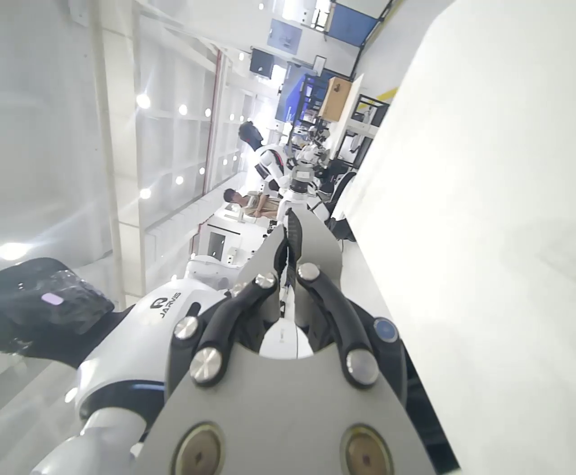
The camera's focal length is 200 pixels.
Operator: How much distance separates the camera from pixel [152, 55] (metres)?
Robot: 3.261 metres
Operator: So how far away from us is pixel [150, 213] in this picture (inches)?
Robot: 163.1 inches
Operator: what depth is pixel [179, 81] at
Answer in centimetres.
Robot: 389.4 centimetres
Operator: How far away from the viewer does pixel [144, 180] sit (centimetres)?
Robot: 380.0 centimetres
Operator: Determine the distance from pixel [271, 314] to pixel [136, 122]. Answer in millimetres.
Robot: 4371 millimetres
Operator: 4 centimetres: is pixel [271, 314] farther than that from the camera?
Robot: yes
